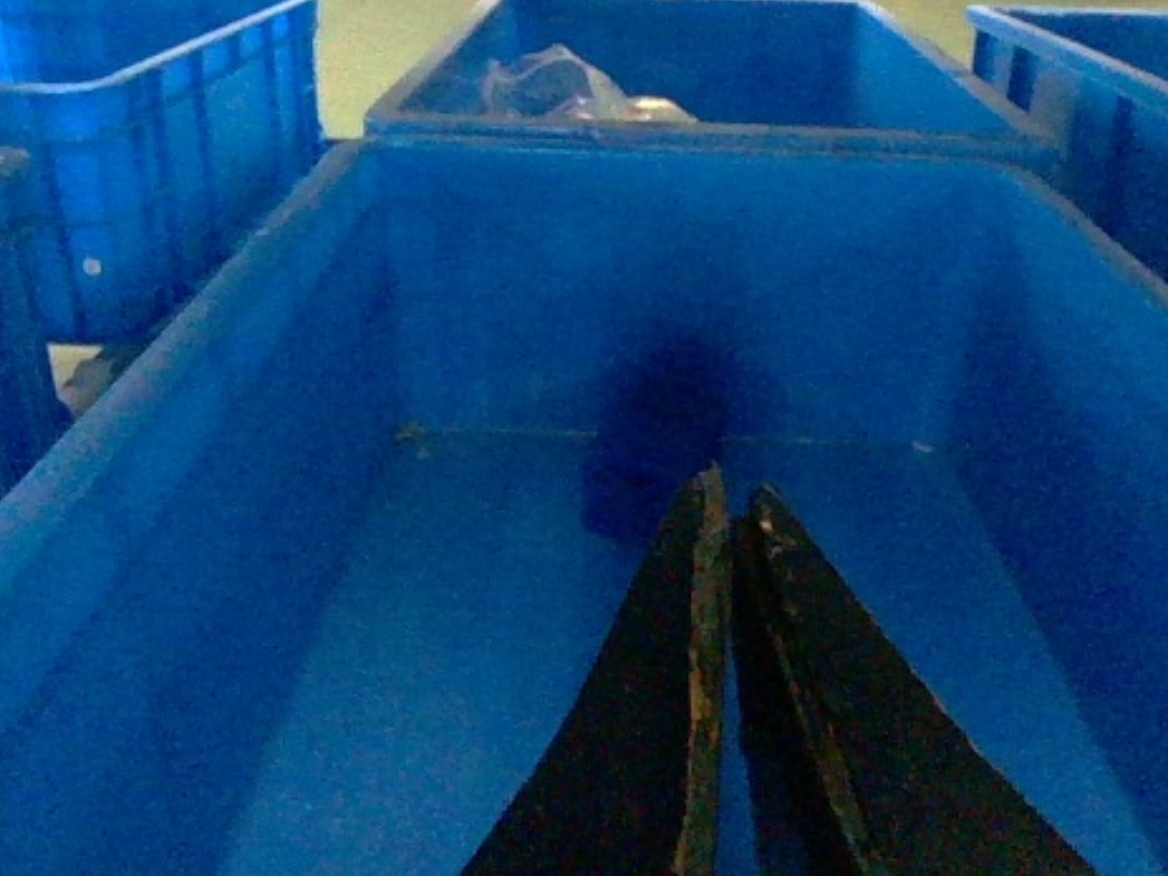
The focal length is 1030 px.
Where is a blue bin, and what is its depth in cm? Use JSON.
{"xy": [828, 82], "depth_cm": 92.0}
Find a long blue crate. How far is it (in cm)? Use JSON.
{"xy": [985, 473], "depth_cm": 46.7}
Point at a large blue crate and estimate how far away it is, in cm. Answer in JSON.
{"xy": [160, 104], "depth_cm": 63.1}
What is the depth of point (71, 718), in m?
0.22
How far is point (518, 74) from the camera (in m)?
0.76
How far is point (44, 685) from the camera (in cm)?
20.7
